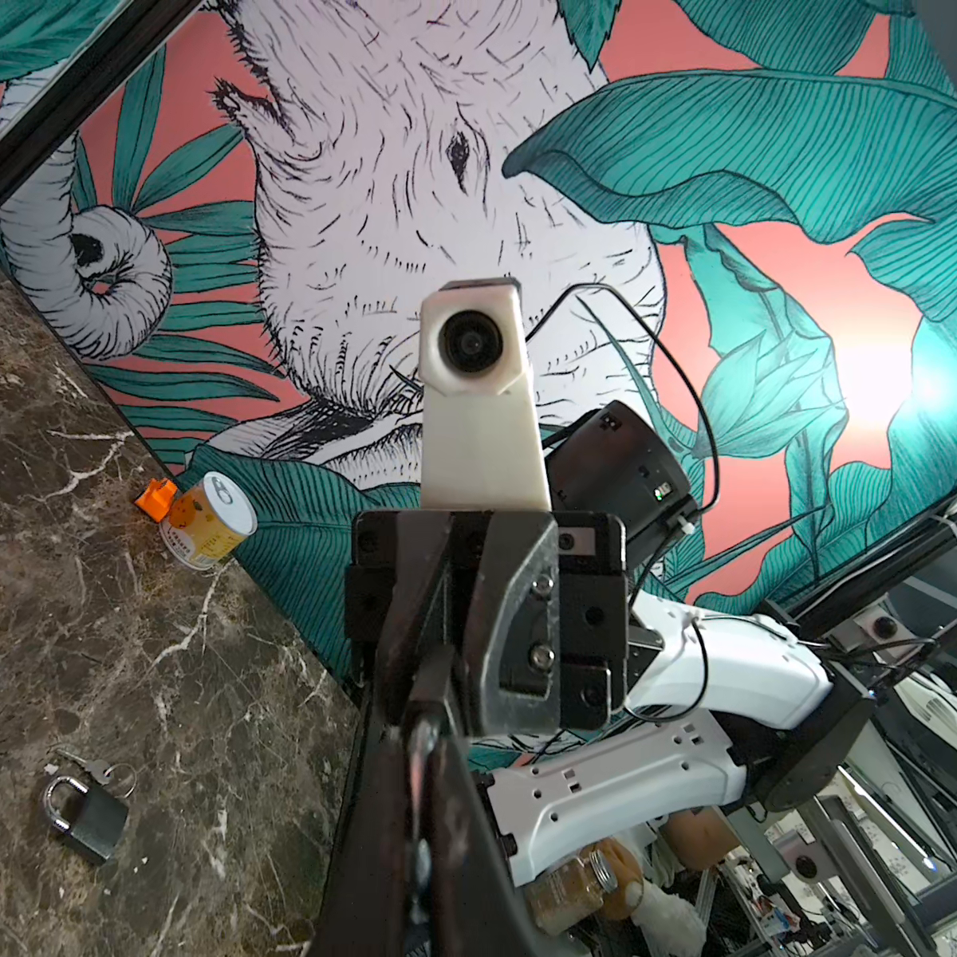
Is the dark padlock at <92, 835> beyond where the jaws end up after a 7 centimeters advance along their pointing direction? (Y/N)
Y
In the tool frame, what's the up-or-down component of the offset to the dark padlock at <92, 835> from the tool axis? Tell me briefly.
23 centimeters down in the wrist view.
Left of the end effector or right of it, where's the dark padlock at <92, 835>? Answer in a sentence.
For the dark padlock at <92, 835>, it's left.
